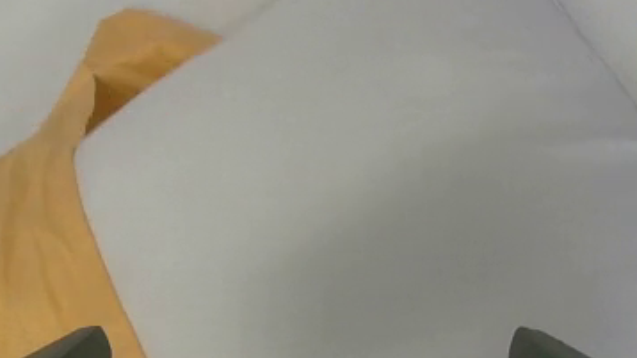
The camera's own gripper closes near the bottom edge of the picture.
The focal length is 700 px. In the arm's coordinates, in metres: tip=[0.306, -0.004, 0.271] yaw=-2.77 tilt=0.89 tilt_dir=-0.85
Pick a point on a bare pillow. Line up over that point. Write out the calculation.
Bare pillow: at (433, 291)
Spot straight below the gripper: (419, 296)
Error right in the image ≈ 0.004 m
Error up in the image ≈ 0.002 m
Image right, in the arm's axes = (cos(yaw), sin(yaw)) = (cos(-2.77), sin(-2.77)) = (-0.932, -0.363)
Image up, in the arm's axes = (-sin(yaw), cos(yaw)) = (0.363, -0.932)
Move = error right × image right + error up × image up = 0.004 × (-0.932, -0.363) + 0.002 × (0.363, -0.932) = (-0.003, -0.003) m
New position = tip + move = (0.306, -0.004) + (-0.003, -0.003) = (0.303, -0.007) m
Length of the move = √((-0.003)² + (-0.003)²) = 0.004 m
Lined up before the move (within 0.02 m)? 0.004 < 0.02, so yes
